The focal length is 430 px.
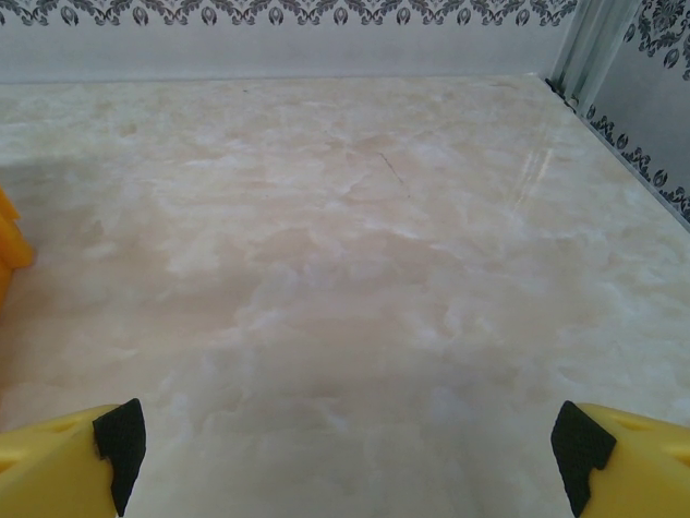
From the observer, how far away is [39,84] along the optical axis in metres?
0.37

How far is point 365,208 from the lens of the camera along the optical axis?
0.28m

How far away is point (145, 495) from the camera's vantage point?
15.6 cm

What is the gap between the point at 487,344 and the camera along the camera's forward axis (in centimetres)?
20.8

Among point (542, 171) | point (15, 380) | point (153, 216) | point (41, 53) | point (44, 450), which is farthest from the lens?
point (41, 53)

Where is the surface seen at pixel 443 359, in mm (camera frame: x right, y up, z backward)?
(46, -47, -201)

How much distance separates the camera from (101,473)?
0.08m

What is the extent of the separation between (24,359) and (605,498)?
0.22 m

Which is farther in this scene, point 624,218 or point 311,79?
point 311,79

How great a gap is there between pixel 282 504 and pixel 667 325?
0.684 feet

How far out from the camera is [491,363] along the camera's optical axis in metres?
0.20

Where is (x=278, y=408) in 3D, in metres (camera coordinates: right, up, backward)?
(-0.028, -0.063, -0.181)

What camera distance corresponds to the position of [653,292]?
23.5 cm

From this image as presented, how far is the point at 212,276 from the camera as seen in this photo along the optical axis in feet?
0.76

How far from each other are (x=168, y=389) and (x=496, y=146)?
28.5 cm

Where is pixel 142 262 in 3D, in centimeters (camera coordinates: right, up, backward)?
(-11.1, -0.2, -23.5)

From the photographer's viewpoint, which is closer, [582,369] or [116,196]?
[582,369]

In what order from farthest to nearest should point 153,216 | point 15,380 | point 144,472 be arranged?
point 153,216, point 15,380, point 144,472

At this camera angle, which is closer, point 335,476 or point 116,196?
point 335,476

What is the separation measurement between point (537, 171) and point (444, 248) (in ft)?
0.39

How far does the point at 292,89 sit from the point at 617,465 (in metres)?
0.38

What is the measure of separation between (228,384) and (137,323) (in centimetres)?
5.8

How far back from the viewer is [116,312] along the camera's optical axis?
0.21 m
